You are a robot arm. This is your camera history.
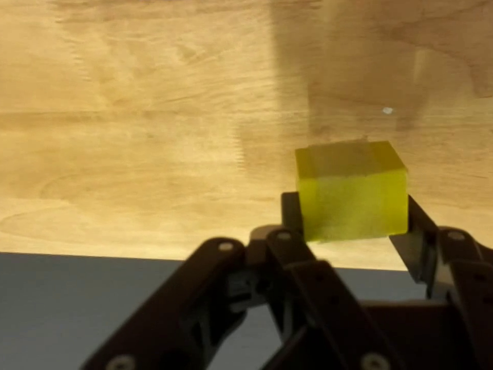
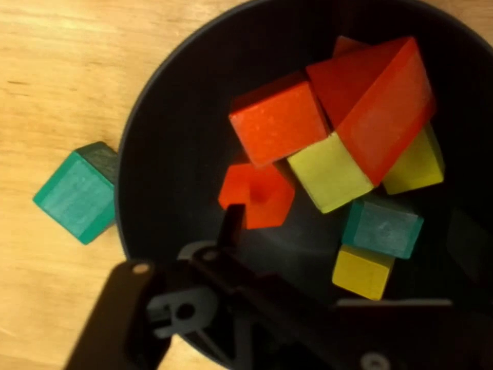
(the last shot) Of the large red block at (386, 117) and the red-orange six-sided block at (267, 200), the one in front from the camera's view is the large red block.
